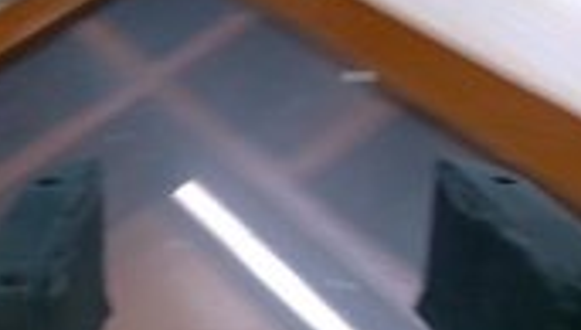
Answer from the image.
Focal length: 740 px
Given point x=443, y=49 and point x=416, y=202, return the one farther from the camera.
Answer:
point x=443, y=49
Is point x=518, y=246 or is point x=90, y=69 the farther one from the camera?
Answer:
point x=90, y=69
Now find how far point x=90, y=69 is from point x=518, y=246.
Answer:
~27.1 cm
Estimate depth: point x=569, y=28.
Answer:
~30.3 cm
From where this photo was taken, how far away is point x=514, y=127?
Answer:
~27.4 cm
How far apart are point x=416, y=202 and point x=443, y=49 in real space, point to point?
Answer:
~7.6 cm
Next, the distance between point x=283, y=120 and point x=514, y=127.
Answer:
~8.4 cm
